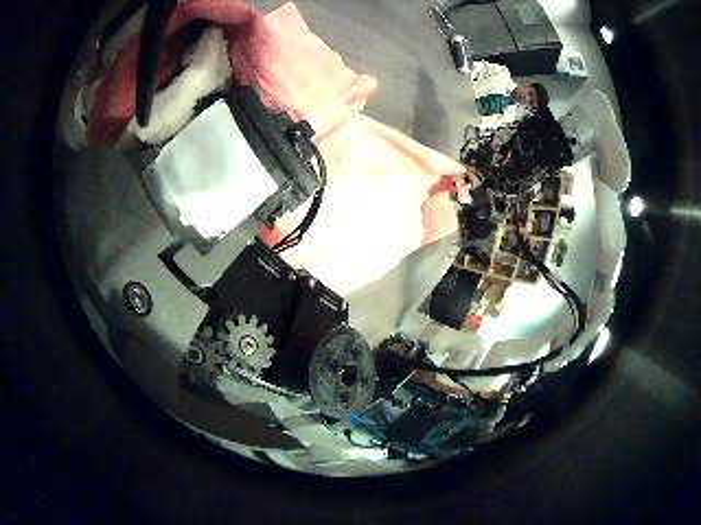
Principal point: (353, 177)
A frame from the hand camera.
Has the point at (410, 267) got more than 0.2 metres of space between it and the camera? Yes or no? Yes
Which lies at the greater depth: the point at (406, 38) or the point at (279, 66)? The point at (406, 38)
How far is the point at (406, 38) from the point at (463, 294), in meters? Roughly 2.999 metres
